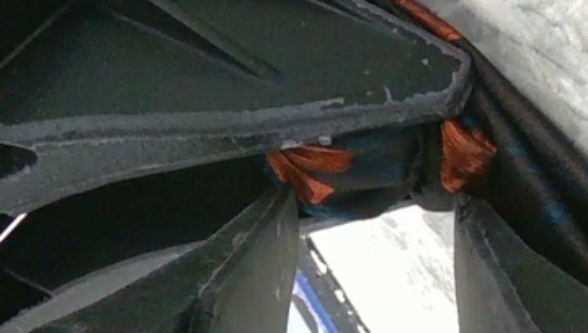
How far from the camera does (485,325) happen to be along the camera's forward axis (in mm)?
83

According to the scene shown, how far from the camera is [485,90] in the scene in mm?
129

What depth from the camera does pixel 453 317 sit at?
218 mm

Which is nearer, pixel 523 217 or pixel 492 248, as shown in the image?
pixel 492 248

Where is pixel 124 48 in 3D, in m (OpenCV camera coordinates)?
(-0.030, -0.022, 0.135)

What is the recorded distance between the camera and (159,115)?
4.86 inches

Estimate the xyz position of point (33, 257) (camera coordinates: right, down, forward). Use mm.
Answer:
(-54, 19, 162)

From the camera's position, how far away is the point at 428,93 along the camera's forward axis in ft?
0.412

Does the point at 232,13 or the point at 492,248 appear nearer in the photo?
the point at 492,248

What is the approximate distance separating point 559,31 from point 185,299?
68 mm

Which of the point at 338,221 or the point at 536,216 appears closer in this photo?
the point at 536,216

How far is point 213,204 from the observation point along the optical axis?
163mm

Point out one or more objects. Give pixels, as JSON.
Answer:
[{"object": "tie", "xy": [324, 168]}]

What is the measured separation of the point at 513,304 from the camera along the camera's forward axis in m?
0.082

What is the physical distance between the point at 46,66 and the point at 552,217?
94 mm

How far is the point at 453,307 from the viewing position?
21.4cm

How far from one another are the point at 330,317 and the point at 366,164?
0.854 ft

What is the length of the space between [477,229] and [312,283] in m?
0.283
